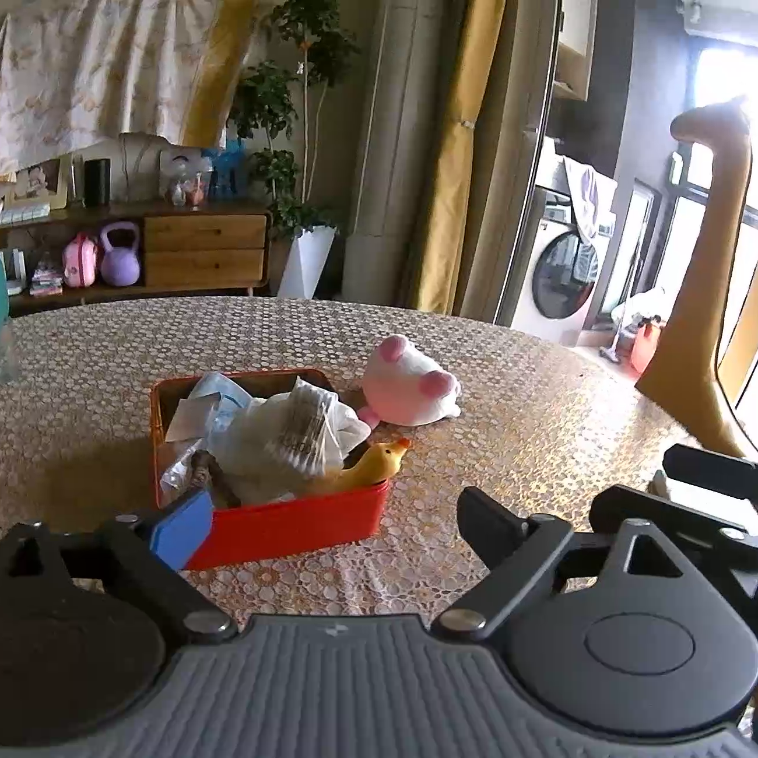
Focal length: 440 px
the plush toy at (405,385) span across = 10.6 cm
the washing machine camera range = 190.6 cm
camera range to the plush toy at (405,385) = 47.0 cm
